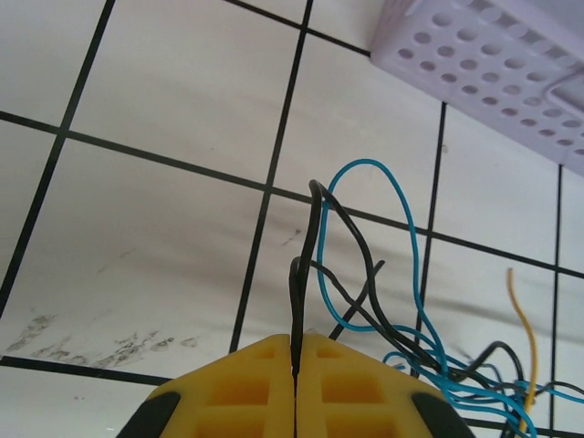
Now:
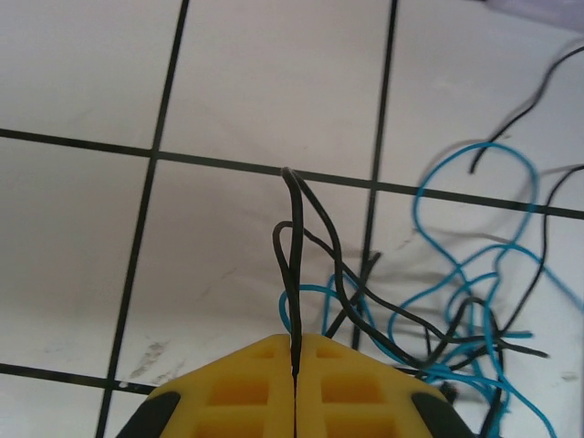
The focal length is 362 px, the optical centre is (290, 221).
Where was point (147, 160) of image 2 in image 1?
[54, 136]
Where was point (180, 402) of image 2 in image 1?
on the gripper
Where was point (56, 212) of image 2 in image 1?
out of view
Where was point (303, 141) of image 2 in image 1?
[211, 143]
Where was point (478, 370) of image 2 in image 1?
hidden
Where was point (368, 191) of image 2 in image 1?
[262, 193]
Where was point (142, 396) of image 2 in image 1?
[21, 370]
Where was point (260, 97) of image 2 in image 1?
[176, 97]
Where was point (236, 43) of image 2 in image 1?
[159, 45]
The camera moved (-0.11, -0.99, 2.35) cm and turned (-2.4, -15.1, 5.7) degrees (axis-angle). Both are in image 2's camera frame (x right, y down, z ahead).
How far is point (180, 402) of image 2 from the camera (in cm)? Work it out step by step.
Match in image 1: it moves with the camera, so can't triangulate
Depth by eye ~ 6.1 cm
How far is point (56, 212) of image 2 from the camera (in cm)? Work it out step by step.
Match in image 1: out of view, so can't triangulate
Depth by eye ~ 15.9 cm
